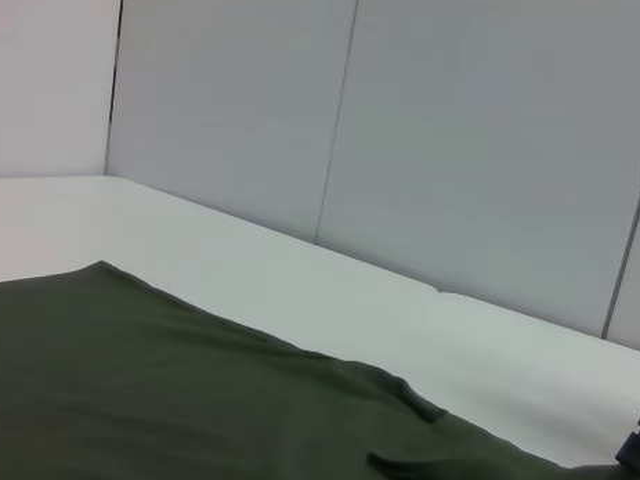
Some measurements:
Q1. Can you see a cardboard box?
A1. no

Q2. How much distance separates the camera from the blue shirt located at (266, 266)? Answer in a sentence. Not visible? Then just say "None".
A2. None

Q3. Please determine how far apart the table located at (284, 274) and the surface at (259, 31) are. Tell me briefly. Not visible? Then just say "None".
A3. About 37 cm apart.

Q4. which of the surface at (210, 158) and the surface at (181, 246) does the camera see from farther away
Answer in a sentence.
A4. I'd go with the surface at (210, 158).

Q5. Between the surface at (51, 281) and the surface at (241, 468), what's closest to the camera? Answer in a sentence.
A5. The surface at (241, 468) is closer to the camera.

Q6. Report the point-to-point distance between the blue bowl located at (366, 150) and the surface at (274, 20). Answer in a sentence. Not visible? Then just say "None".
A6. None

